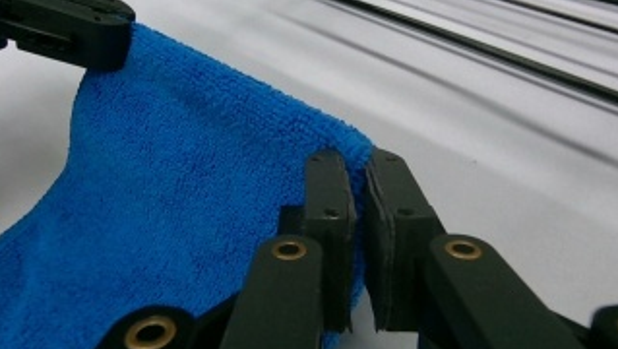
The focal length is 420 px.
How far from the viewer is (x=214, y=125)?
6.13 inches

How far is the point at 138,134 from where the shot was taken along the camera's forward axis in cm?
17.4

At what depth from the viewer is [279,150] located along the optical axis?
0.405 ft

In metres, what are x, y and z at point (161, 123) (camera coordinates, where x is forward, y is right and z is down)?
(0.170, -0.059, -0.021)

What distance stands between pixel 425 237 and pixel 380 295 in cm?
1.4

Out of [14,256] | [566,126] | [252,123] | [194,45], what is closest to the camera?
[252,123]

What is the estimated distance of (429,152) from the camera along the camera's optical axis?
170 millimetres

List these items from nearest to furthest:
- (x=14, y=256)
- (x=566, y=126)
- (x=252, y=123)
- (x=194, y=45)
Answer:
(x=252, y=123) < (x=566, y=126) < (x=14, y=256) < (x=194, y=45)

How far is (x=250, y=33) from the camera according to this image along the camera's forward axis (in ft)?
0.804

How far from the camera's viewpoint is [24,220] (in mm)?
193

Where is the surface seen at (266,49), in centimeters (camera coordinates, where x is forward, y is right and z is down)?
(23.4, -2.4, -7.0)

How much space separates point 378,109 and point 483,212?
0.065m

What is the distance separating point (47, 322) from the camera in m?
0.159

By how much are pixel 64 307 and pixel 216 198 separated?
2.89 inches

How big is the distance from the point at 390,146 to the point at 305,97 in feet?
0.173

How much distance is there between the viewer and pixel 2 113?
27.4 centimetres

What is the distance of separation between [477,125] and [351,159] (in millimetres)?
91

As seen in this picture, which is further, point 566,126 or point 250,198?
point 566,126

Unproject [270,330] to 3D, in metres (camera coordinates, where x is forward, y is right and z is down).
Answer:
(0.053, -0.005, 0.019)

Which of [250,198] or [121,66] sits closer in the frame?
[250,198]

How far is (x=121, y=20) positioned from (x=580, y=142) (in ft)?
0.602

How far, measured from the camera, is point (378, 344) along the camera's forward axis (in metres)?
0.138

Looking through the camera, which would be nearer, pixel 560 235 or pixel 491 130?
pixel 560 235
